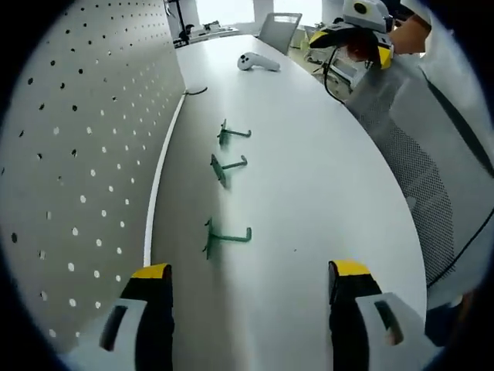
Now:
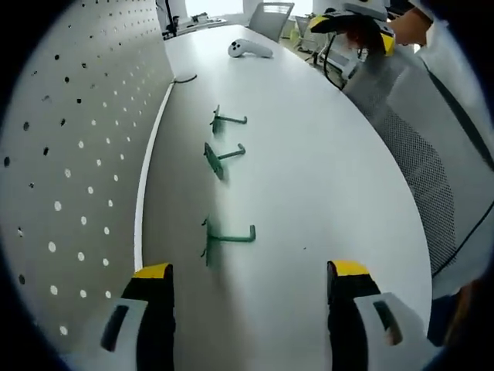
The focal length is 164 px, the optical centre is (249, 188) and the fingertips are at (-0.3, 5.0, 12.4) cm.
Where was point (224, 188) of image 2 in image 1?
[226, 194]
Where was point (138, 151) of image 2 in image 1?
[152, 159]
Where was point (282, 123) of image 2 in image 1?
[284, 136]
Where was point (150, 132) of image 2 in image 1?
[162, 142]
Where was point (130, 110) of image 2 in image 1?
[146, 121]
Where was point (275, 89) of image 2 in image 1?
[280, 103]
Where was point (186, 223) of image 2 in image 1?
[192, 225]
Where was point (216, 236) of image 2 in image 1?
[217, 235]
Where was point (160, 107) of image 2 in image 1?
[172, 118]
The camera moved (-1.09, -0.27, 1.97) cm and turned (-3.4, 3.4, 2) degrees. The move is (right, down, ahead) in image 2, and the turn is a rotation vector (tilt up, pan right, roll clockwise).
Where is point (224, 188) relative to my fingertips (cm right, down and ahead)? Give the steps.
Same point in image 1: (226, 194)
Lens distortion: small
Without the rotation = (226, 194) rotated by (3.4, -3.4, -2) degrees = (216, 185)
Disparity in x = 216 - 224 = -8 px, too small to triangulate
Estimated depth ≈ 16.2 cm
Right of the camera = (x - centre x) * depth / focal length = (224 - 249) * 16.2 / 164 = -2.5 cm
Down from the camera = (y - centre y) * depth / focal length = (188 - 188) * 16.2 / 164 = 0.0 cm
From the fingertips = (right, down, depth) - fingertips = (-2.5, 0.0, 16.2) - (-0.3, 5.0, 12.4) = (-2.2, -5.0, 3.8) cm
Would closing now pinch that exact spot? no
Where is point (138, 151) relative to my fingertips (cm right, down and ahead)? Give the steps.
Same point in image 1: (152, 159)
Lens distortion: too large to triangulate
Estimated depth ≈ 16.0 cm
Right of the camera ≈ -13.3 cm
Down from the camera ≈ -4.4 cm
From the fingertips = (right, down, depth) - fingertips = (-13.3, -4.4, 16.0) - (-0.3, 5.0, 12.4) = (-13.0, -9.4, 3.6) cm
Would closing now pinch that exact spot? no
